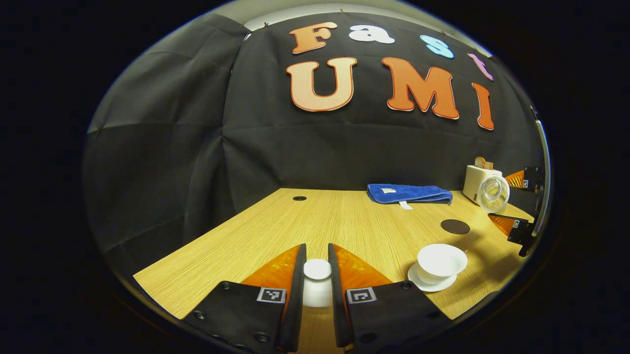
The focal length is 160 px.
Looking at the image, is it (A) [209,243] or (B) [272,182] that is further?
(B) [272,182]

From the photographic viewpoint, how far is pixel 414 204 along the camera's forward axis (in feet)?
1.670

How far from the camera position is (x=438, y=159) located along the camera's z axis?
0.536m

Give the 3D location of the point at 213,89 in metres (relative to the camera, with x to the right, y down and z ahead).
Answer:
(-0.446, -0.451, 0.469)

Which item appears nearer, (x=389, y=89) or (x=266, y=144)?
(x=389, y=89)

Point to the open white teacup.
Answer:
[441, 259]

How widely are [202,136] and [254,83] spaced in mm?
361

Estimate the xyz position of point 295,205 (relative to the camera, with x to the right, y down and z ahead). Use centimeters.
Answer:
(-7.5, 10.5, 56.0)

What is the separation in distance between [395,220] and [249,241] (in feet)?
1.305

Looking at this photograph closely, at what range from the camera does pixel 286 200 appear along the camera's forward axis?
0.614 meters

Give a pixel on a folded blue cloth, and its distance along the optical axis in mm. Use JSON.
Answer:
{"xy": [408, 193], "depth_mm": 550}

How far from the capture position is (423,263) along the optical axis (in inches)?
5.92

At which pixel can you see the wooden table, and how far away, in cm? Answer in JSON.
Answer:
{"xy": [275, 231], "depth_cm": 36.9}

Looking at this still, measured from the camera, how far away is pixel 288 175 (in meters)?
0.735

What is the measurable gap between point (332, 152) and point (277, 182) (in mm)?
314

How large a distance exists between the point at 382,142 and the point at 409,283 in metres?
0.624

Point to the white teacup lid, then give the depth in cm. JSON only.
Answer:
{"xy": [317, 282], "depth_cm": 8.8}

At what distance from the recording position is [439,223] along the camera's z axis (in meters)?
0.338

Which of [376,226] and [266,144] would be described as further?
[266,144]

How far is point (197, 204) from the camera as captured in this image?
0.495m

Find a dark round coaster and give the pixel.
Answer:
[455,226]

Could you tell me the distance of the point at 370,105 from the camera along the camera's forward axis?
547 mm
